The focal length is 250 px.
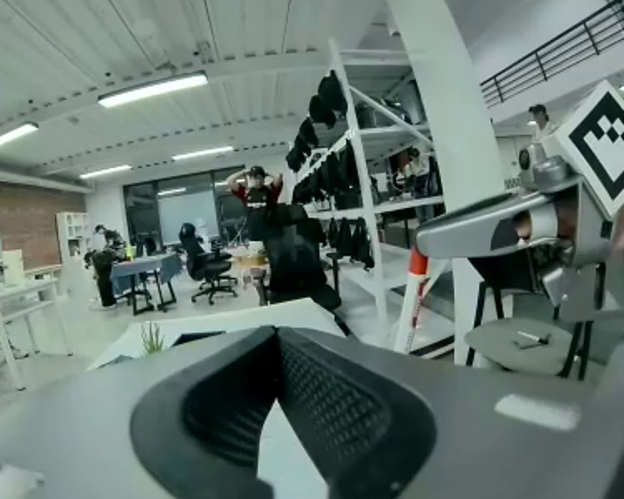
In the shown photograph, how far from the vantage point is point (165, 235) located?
3.84 m

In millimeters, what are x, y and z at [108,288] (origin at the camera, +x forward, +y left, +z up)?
(3099, 3029, -704)

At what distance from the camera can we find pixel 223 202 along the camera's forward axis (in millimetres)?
4060

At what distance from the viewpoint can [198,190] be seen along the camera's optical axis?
3944 mm

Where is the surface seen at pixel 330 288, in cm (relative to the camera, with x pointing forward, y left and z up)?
(192.6, -14.0, -29.6)

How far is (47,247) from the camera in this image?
3.06m

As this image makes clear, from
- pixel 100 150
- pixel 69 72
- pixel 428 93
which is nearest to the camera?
pixel 428 93

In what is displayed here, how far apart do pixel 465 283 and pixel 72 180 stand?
228.33 inches

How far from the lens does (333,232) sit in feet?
5.65

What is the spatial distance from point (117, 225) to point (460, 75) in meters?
4.99

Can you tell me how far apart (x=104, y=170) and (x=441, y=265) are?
199.06 inches

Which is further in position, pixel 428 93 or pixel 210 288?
pixel 210 288

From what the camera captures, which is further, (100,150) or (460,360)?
(100,150)

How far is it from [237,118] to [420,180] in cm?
344.2

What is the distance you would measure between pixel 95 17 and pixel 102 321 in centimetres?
339.0

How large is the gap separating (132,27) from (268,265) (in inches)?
94.90

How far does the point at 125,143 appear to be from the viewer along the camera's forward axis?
338.1 cm

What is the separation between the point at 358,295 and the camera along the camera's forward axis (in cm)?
253.9

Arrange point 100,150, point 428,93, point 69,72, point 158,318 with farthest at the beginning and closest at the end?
1. point 100,150
2. point 158,318
3. point 69,72
4. point 428,93

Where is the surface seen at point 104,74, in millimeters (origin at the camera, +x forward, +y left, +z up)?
(1643, 2105, 1768)

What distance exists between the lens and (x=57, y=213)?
3313 mm

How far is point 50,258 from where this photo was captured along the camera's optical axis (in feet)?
10.28

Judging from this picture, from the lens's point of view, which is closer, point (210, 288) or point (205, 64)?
point (205, 64)
